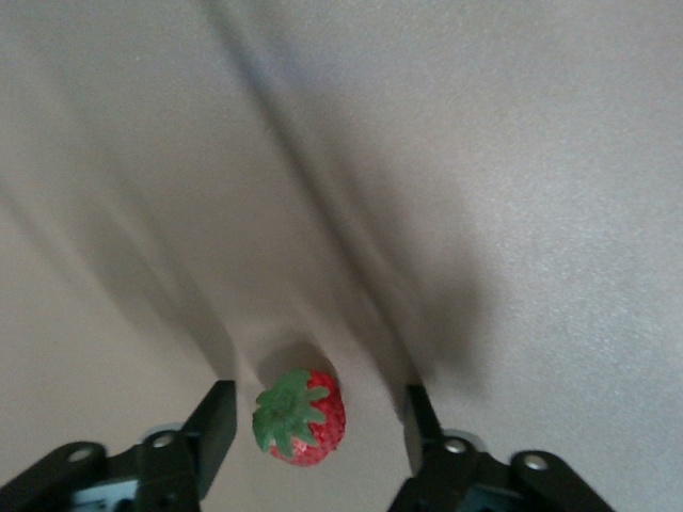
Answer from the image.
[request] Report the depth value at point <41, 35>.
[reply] Estimated at 13.2 cm.
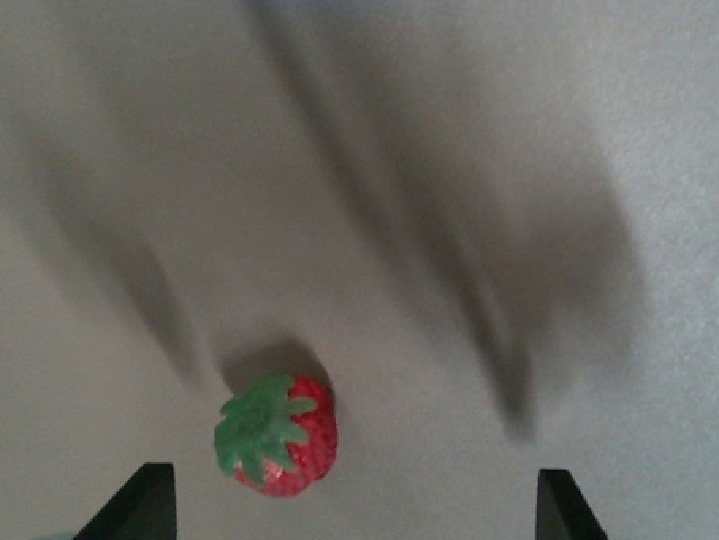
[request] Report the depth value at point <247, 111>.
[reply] Estimated at 14.6 cm.
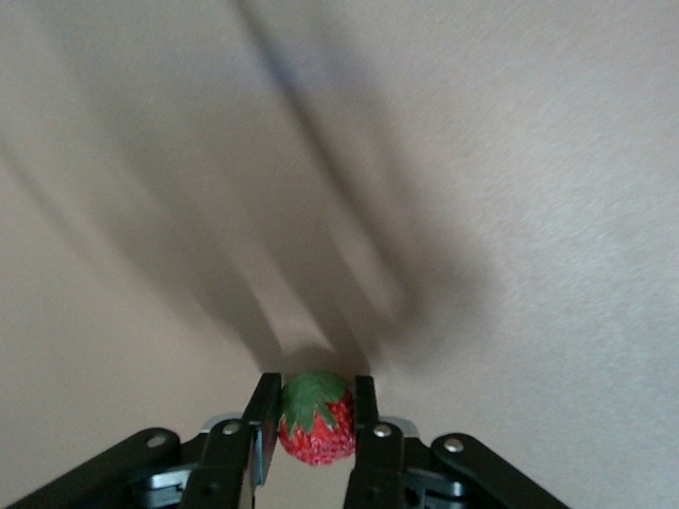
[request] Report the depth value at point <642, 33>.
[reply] Estimated at 9.9 cm.
